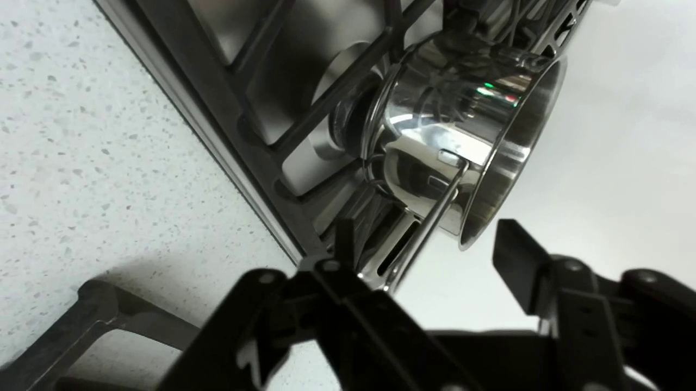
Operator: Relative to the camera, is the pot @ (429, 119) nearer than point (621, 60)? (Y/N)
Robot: Y
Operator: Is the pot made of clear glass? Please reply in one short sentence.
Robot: No, it is made of shiny metal.
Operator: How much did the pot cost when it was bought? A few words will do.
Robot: Can't tell from the photo.
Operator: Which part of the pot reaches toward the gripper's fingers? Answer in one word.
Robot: Handle
